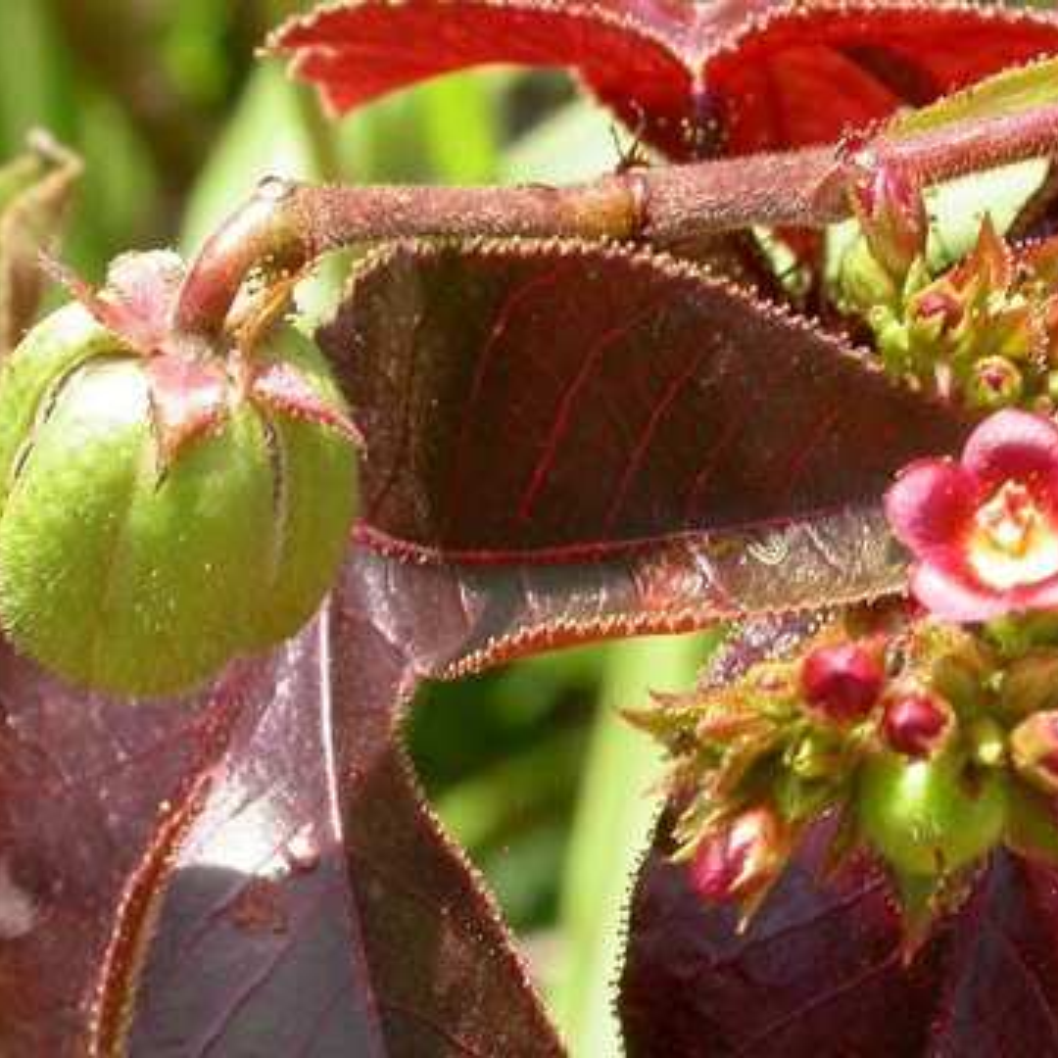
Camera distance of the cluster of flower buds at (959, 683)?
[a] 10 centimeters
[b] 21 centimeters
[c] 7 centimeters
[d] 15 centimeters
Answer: d
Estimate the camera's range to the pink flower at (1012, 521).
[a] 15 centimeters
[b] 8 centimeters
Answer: a
